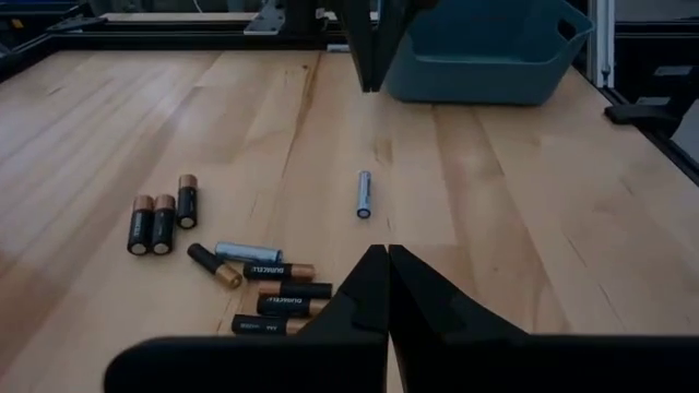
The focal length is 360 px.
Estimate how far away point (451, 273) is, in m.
0.221
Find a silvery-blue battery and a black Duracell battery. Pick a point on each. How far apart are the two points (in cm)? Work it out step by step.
Silvery-blue battery: pixel (241, 252), depth ~ 22.3 cm
Black Duracell battery: pixel (142, 213), depth ~ 24.3 cm
Gap in the image plane ~ 7.9 cm
Depth gap = 24.3 - 22.3 = 2.0 cm
Distance = sqrt(gap in the image plane**2 + depth gap**2) = sqrt(7.9**2 + 2.0**2) = 8.1 cm
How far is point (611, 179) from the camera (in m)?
0.287
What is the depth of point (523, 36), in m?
0.422
